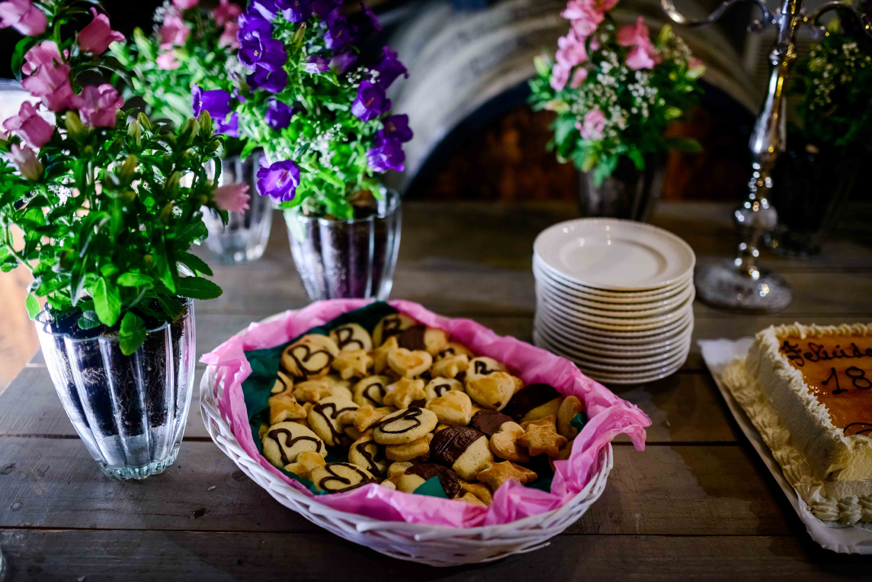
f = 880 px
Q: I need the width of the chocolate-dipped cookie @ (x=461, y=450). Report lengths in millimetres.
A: 42 mm wide.
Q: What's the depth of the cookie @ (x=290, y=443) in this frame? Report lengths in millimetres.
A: It's 807 mm away.
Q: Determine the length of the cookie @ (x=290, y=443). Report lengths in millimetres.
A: That's around 56 mm.
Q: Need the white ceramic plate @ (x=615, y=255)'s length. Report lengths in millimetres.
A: Estimated 192 mm.
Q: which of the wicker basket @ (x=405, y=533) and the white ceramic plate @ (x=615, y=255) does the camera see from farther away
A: The white ceramic plate lies farther out.
